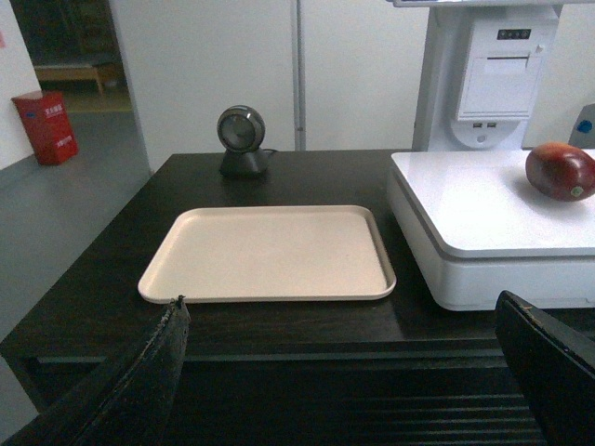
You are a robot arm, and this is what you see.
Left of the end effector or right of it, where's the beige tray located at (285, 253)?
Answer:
The answer is left.
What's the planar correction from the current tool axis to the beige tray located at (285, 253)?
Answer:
Move the gripper 3.5 cm to the left and 21.5 cm down.
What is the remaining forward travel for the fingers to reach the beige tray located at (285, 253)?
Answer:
Looks like 34.8 cm.
